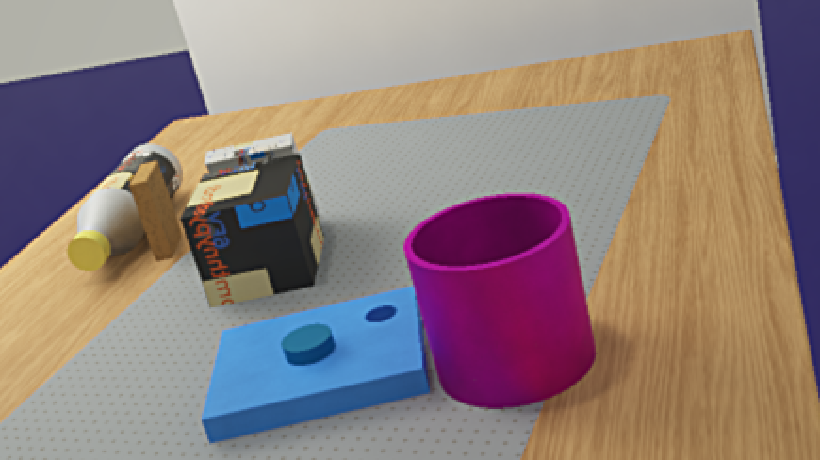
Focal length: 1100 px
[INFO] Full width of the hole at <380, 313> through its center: 2.0 cm
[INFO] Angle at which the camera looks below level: 23°
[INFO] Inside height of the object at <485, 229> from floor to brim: 8.0 cm
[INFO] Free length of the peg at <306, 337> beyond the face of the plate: 1.0 cm
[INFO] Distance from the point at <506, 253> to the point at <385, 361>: 9.3 cm
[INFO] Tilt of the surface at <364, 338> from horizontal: 0°
